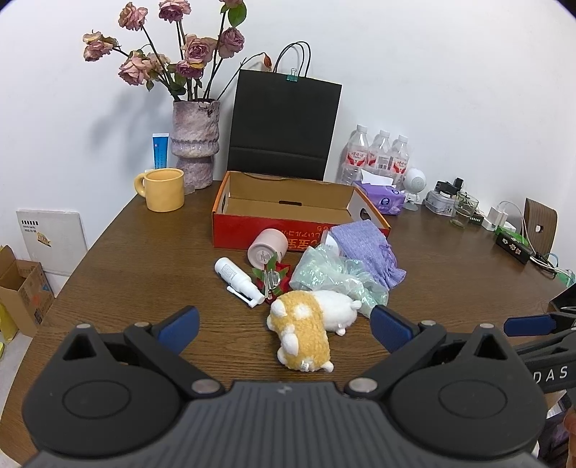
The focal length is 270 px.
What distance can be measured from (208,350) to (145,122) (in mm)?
709

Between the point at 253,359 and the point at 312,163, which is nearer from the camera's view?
the point at 253,359

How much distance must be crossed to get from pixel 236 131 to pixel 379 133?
0.447 m

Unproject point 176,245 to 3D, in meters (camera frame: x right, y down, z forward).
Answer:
(-0.202, 0.007, 0.469)

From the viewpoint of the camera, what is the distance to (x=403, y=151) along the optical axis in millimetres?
759

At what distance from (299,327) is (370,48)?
2.572 ft

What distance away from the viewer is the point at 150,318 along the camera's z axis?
0.318 meters

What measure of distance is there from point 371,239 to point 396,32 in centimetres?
68.5

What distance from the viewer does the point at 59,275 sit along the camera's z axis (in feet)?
3.038

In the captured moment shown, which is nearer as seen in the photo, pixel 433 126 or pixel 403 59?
pixel 403 59

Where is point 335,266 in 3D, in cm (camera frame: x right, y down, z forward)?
(7.3, 3.6, 39.2)

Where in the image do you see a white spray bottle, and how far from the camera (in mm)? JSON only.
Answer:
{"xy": [236, 275], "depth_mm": 385}

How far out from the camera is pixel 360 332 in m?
0.355

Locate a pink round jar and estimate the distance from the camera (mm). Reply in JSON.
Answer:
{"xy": [268, 248], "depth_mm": 421}

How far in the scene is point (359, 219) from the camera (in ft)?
2.089

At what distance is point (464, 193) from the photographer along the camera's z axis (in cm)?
83.5

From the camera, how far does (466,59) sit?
2.031 feet

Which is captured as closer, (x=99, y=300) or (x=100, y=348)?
(x=100, y=348)

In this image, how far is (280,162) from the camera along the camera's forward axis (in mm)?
671
